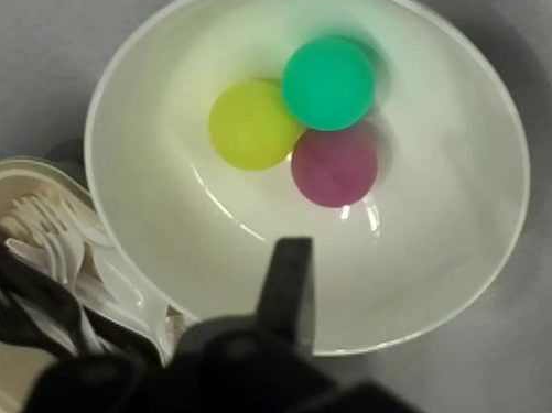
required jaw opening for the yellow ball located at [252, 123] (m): 0.036
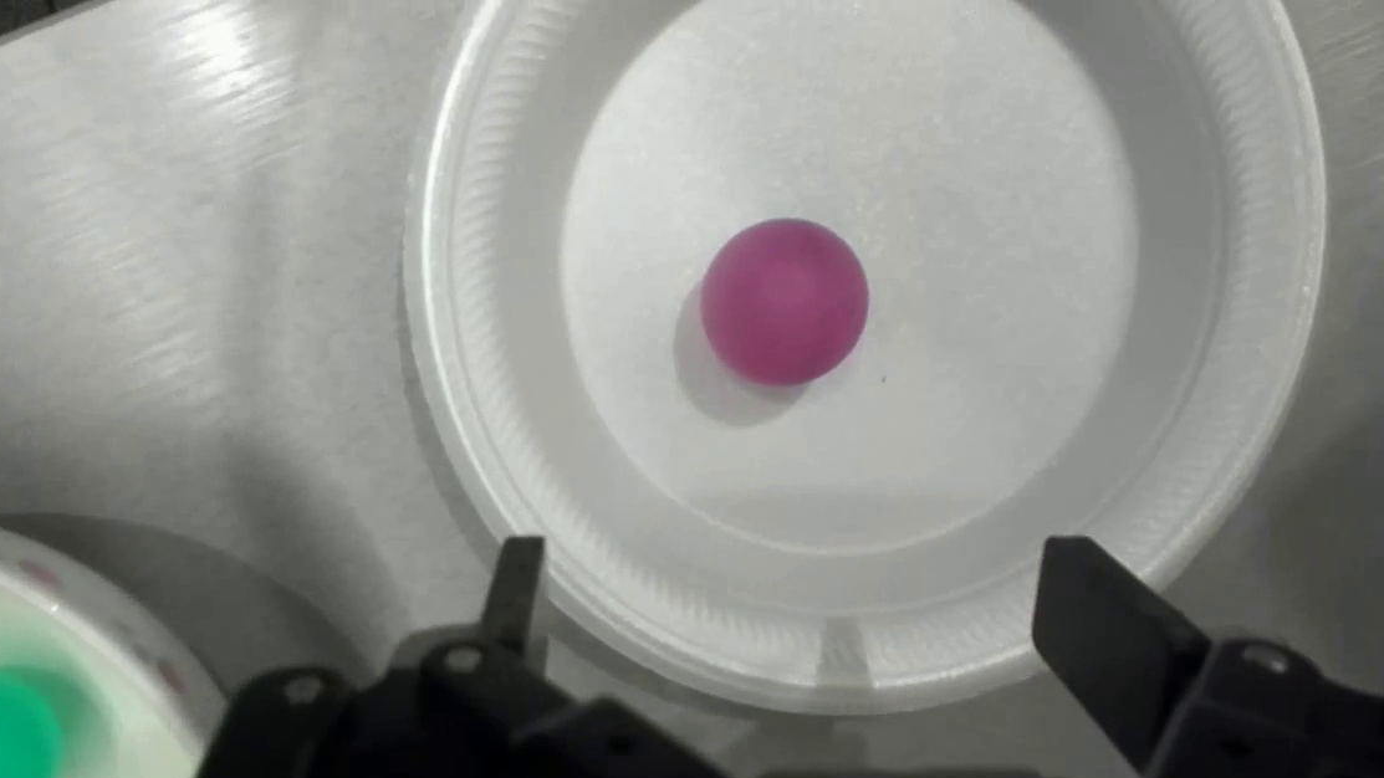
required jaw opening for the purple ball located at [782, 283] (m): 0.037
